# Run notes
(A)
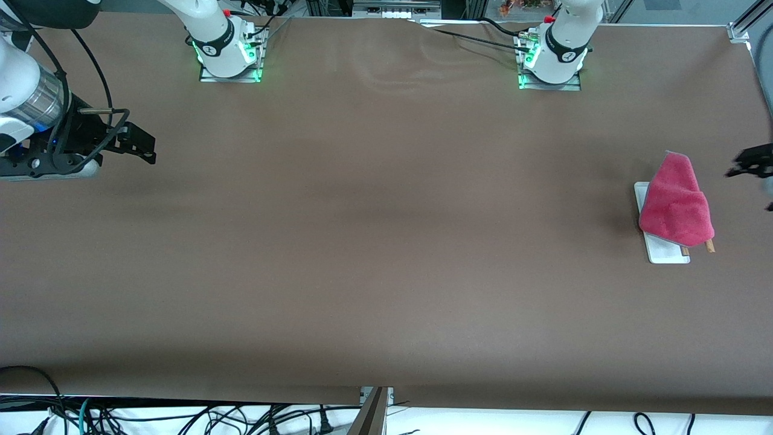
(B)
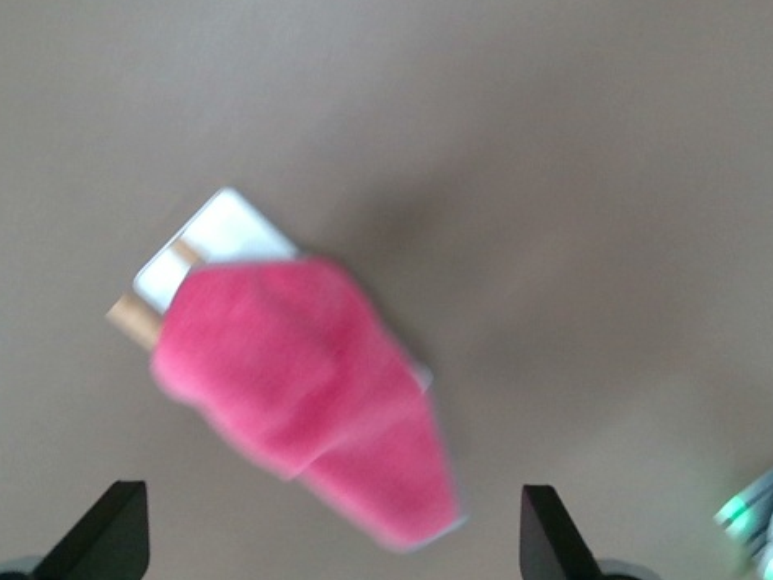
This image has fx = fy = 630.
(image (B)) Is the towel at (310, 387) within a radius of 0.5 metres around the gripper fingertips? yes
